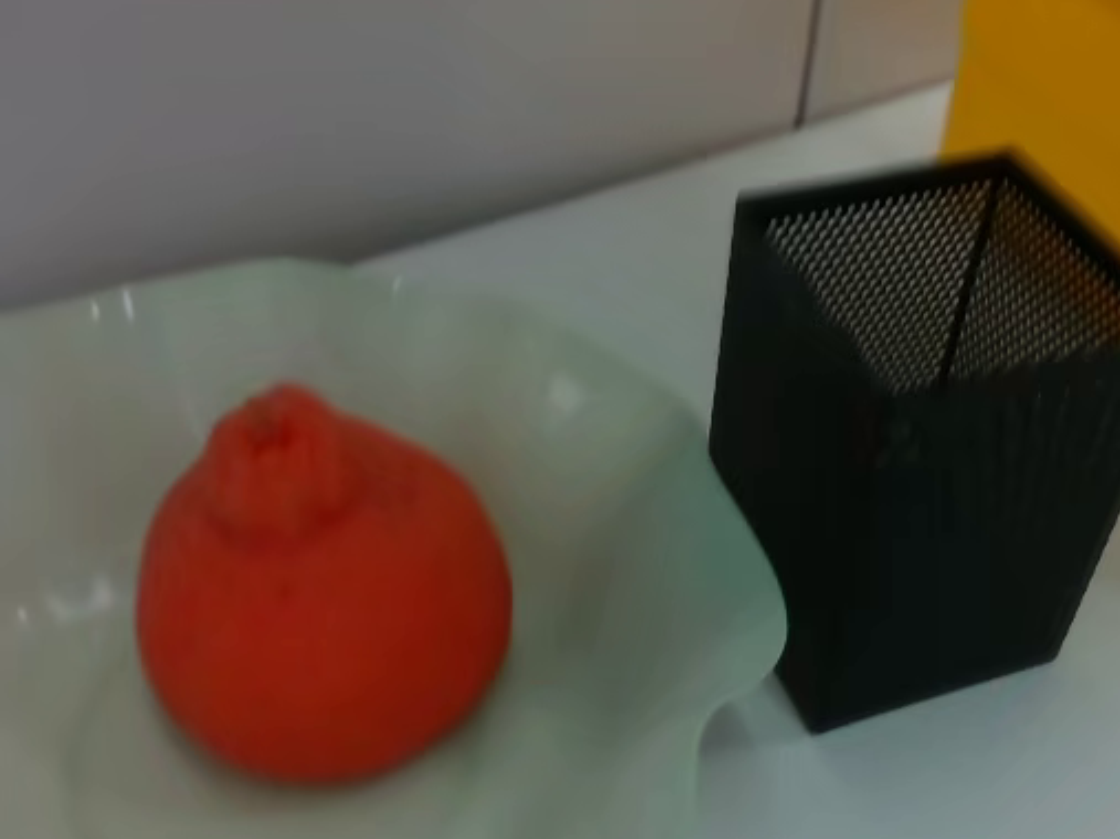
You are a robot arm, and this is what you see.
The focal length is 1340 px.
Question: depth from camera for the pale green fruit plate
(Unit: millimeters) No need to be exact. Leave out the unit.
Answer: 284

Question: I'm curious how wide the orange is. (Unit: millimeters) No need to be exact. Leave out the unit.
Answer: 78

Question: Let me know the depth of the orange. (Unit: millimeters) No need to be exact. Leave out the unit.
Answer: 267

